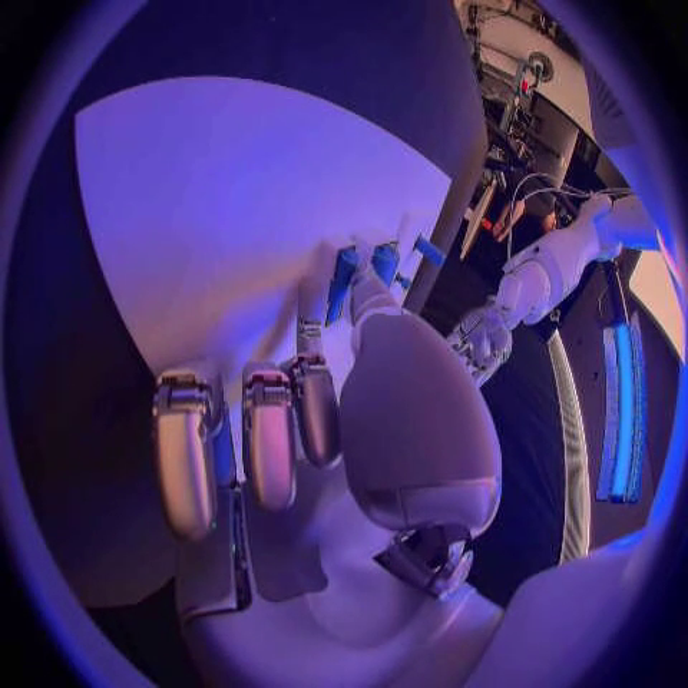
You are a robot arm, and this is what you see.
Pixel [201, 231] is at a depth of 6.2 cm.
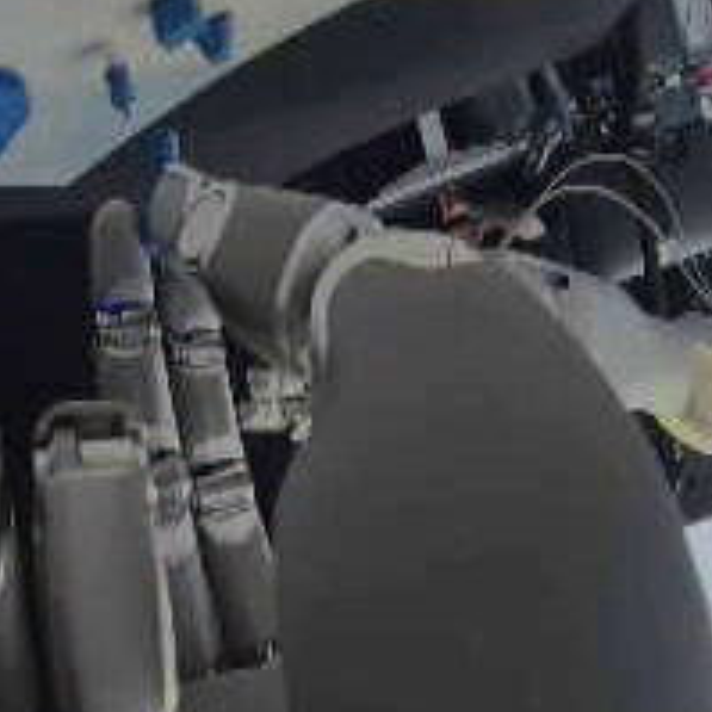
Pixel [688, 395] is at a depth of 46.5 cm.
